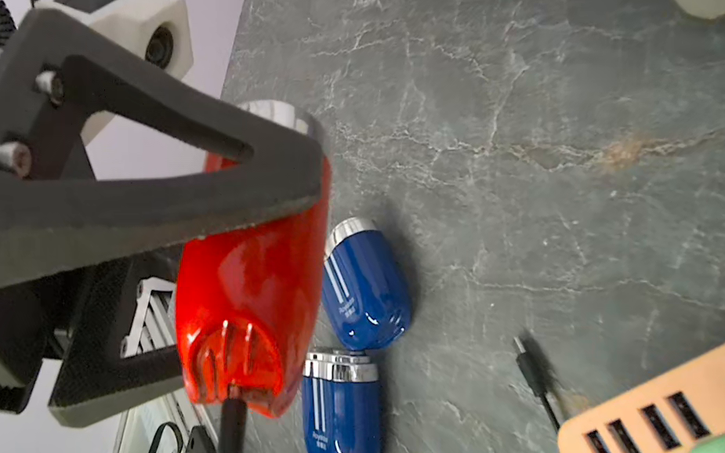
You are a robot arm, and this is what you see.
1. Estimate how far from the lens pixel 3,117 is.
Approximately 3.7 in.
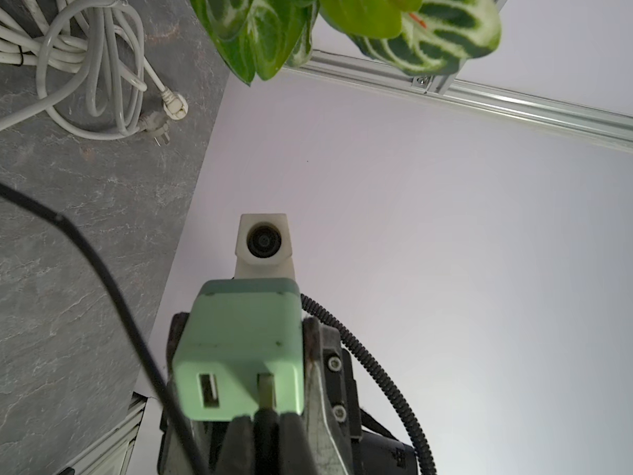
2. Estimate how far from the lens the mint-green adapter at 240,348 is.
Approximately 4.0 in.
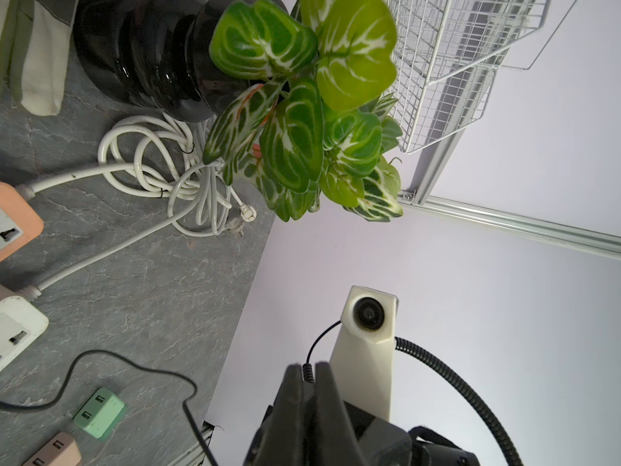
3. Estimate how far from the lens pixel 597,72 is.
Approximately 13.7 in.
